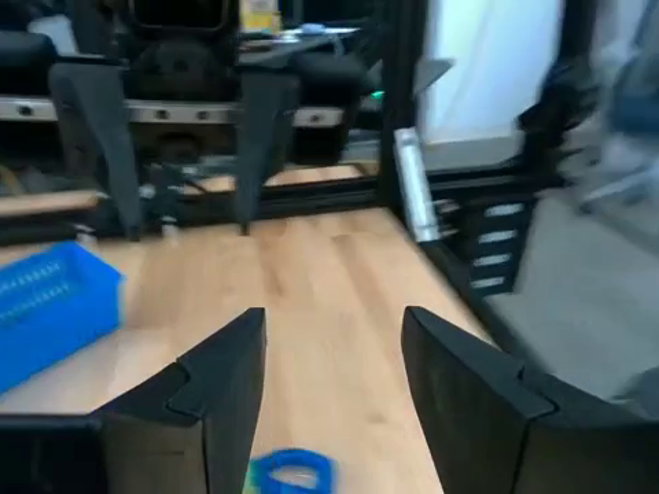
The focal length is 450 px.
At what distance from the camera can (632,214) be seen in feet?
8.269

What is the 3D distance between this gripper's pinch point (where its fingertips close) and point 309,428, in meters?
0.245

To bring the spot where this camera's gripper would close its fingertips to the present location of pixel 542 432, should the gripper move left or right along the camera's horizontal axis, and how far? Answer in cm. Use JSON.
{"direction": "right", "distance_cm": 2.5}

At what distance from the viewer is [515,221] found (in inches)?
28.01

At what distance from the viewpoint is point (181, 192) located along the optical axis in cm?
62.9

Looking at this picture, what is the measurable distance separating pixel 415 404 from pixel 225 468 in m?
0.048

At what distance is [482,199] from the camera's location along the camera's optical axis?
68.3 cm

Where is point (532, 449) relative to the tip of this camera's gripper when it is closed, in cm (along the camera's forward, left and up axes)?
(-4.9, -2.5, -0.7)

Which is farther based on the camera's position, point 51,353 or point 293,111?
point 51,353

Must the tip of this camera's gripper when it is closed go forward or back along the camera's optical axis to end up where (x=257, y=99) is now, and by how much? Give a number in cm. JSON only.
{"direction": "forward", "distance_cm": 9.8}

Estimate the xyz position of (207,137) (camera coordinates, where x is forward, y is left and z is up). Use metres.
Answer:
(0.235, 0.066, 0.059)

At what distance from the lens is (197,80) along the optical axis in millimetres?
215

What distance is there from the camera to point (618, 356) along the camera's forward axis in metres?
1.555

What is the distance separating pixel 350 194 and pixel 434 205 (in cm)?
12.8

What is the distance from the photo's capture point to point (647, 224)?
241.8 centimetres

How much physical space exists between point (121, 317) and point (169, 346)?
0.074m

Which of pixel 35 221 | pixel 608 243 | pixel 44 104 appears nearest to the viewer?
pixel 44 104

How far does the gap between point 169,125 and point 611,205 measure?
294.3 cm

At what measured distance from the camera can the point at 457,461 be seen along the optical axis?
0.080 m

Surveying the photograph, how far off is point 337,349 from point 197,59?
0.272m

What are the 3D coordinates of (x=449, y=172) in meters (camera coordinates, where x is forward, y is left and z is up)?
(0.701, -0.184, 0.115)

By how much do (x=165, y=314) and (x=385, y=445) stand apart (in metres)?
0.252

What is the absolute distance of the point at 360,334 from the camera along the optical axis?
0.419 metres

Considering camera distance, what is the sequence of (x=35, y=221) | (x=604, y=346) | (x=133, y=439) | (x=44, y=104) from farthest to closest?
(x=604, y=346), (x=35, y=221), (x=44, y=104), (x=133, y=439)

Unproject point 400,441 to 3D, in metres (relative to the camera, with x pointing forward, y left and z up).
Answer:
(0.319, -0.050, -0.138)

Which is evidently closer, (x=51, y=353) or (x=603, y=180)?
(x=51, y=353)

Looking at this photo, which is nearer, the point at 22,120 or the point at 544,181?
the point at 22,120
